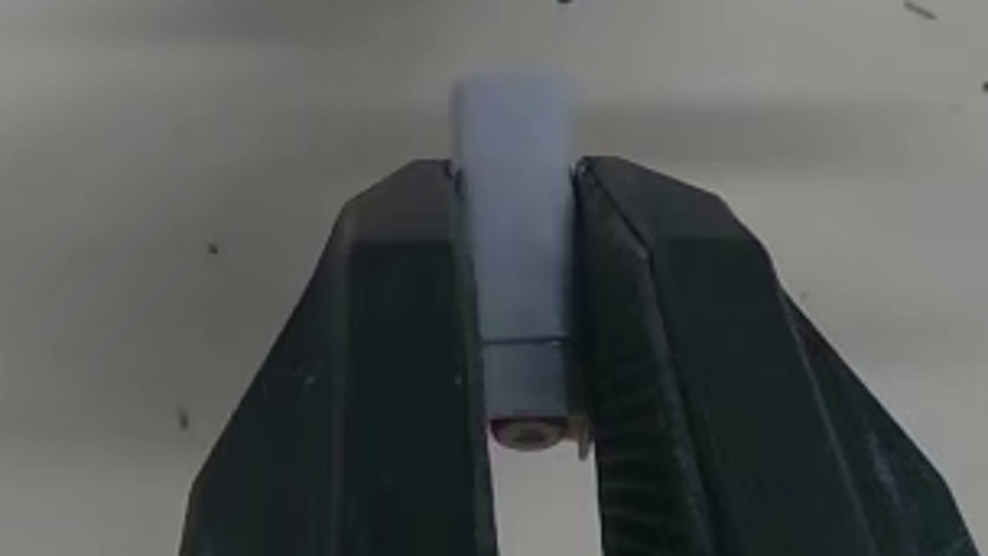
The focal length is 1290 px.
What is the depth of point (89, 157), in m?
0.207
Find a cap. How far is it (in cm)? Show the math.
Location: (518, 203)
Endpoints: (510, 72), (526, 449)
Size in pixels = sqrt((526 - 510)^2 + (449 - 72)^2) = 377 px
Actual size: about 2.8 cm
Distance from the camera = focal length * actual size / size in pixels = 1290 * 2.8 / 377 = 9.6 cm
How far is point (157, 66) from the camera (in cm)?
22.2
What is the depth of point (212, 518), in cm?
6.5
